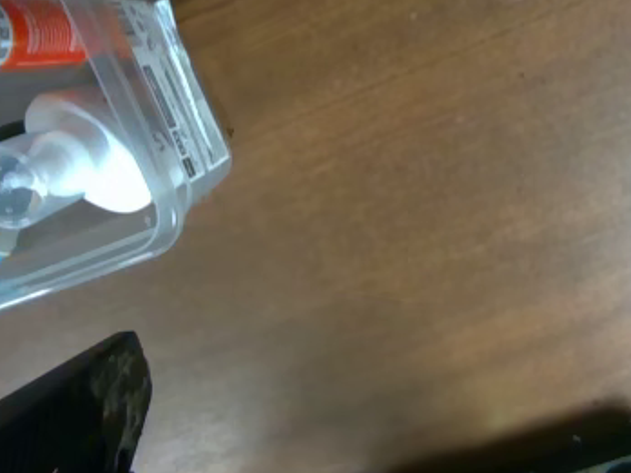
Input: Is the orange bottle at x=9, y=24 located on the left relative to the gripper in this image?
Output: yes
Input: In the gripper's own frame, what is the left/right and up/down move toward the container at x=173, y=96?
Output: 11.5 cm left / 2.6 cm down
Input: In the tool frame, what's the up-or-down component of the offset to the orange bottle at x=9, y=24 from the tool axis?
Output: 2.6 cm up
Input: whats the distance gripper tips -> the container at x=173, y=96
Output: ~23.4 cm
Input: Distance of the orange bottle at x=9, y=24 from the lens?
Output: ~20.4 cm
